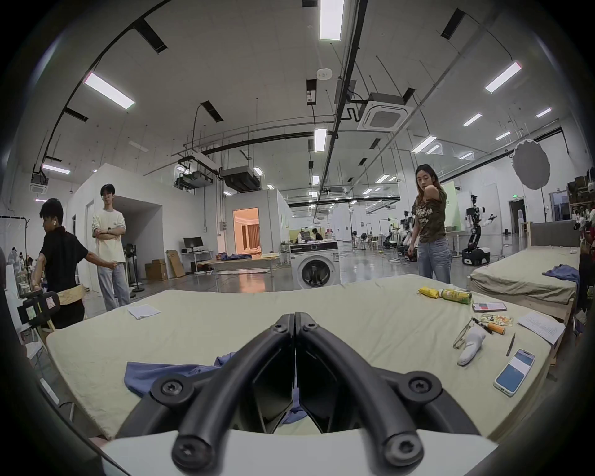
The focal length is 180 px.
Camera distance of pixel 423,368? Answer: 0.28 metres
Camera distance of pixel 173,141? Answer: 5.34 metres
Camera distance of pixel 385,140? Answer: 6.97 metres
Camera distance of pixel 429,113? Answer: 4.39 metres
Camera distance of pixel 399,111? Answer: 2.61 metres
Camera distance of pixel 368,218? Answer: 8.35 metres
